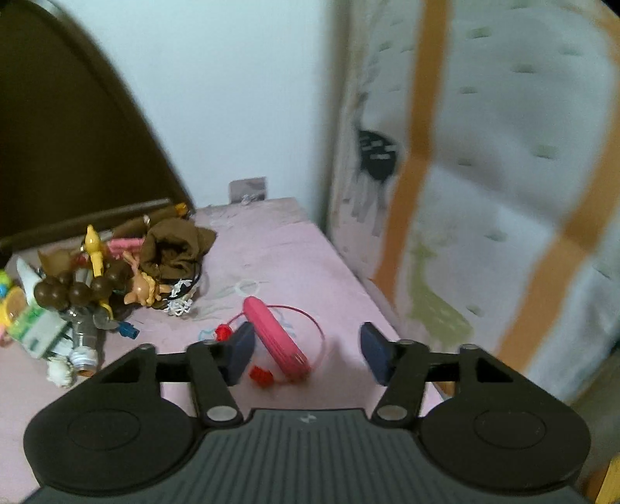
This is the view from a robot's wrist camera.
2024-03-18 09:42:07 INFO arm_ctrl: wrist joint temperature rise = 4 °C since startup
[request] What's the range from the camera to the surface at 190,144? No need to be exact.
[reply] 332 millimeters
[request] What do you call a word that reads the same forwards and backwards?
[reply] A word that reads the same in both directions is called a palindrome.
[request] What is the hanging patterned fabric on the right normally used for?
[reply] Covering a window or opening
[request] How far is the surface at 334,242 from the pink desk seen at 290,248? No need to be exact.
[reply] 55 millimeters
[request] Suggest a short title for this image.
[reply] Gripper Over a Cluttered Tabletop
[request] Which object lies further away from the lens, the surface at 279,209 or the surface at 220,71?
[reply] the surface at 279,209
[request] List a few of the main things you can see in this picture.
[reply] Gripper, curtain, pink surface, pile of small items
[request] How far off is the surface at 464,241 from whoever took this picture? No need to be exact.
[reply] 156 millimeters
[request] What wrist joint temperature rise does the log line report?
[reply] 4 °C
